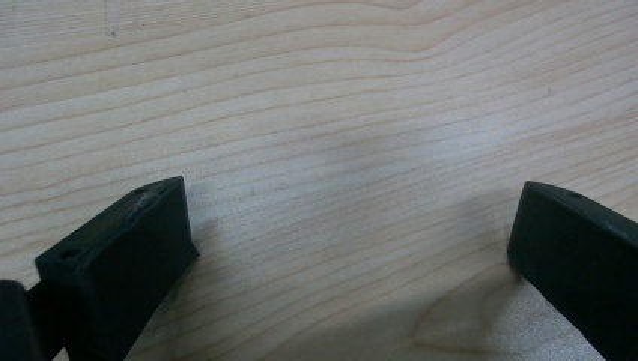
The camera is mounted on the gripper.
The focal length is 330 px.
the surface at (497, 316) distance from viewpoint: 8.9 centimeters.
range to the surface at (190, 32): 13.2 centimeters.
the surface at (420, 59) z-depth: 12.8 centimeters.
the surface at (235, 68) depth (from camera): 12.5 centimeters.
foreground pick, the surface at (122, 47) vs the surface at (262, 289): The surface at (262, 289).
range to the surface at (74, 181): 10.5 centimeters.
